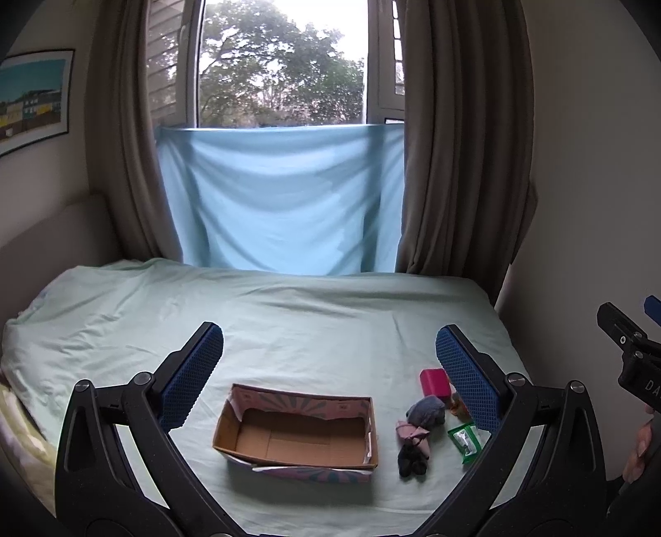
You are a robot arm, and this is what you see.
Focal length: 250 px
Which is closest to the camera between the bed near (288, 322) and the cardboard box near (298, 433)?
the cardboard box

Camera-to-spot at pixel (240, 266) range, in inches?
around 50.9 in

is the spot at pixel (313, 233) further away than 20 in from cam
yes

Which is farther from the spot the photo was taken from, the spot at pixel (172, 200) or the spot at pixel (500, 143)?
the spot at pixel (172, 200)

